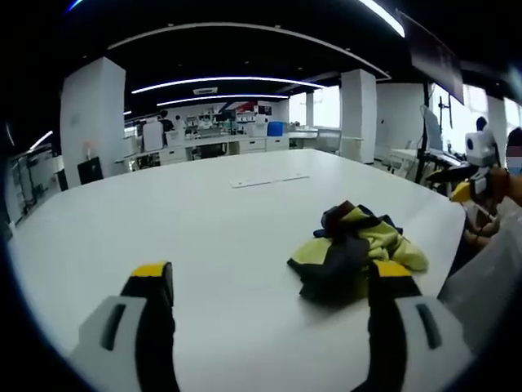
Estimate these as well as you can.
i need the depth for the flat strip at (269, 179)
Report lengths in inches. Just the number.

24.7

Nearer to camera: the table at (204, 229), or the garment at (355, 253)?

garment

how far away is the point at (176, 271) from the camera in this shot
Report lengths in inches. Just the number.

8.8

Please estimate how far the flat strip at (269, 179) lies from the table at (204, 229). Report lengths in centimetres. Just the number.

34.1

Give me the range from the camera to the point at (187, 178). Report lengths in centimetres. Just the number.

68.7

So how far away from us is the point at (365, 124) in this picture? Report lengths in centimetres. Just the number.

365.9

